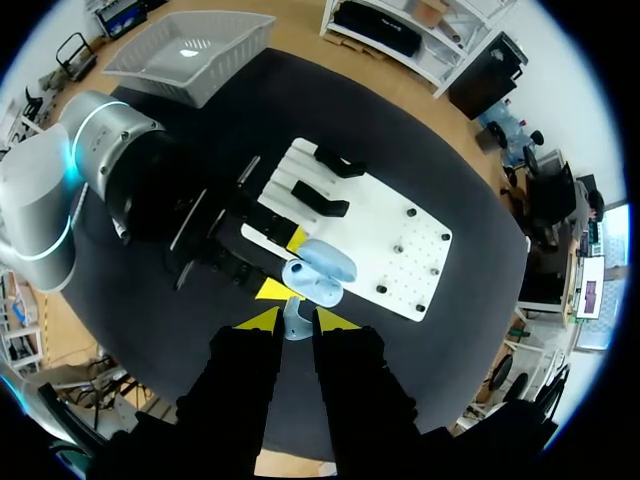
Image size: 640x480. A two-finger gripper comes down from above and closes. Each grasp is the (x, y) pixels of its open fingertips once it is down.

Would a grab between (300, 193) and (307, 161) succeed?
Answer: No

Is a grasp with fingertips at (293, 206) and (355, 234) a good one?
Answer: No

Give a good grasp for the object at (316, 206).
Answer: [[308, 218], [324, 189]]

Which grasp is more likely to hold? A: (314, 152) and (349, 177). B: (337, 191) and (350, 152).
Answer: B

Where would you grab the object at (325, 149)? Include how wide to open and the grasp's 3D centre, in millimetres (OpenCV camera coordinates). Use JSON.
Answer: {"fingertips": [[330, 178], [341, 155]], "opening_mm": 41, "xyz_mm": [40, -91, 274]}

